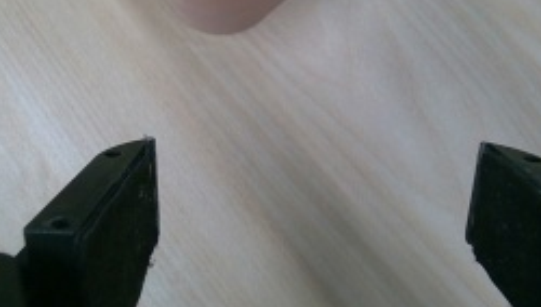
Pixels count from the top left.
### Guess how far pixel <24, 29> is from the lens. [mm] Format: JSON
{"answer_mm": 166}

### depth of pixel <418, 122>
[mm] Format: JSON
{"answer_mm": 160}

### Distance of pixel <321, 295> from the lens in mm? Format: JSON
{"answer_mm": 157}

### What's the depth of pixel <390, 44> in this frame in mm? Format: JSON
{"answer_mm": 162}

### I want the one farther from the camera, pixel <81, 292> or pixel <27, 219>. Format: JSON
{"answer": "pixel <27, 219>"}

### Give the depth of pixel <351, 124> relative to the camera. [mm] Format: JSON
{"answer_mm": 160}

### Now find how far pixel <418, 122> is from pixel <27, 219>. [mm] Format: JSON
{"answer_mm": 138}

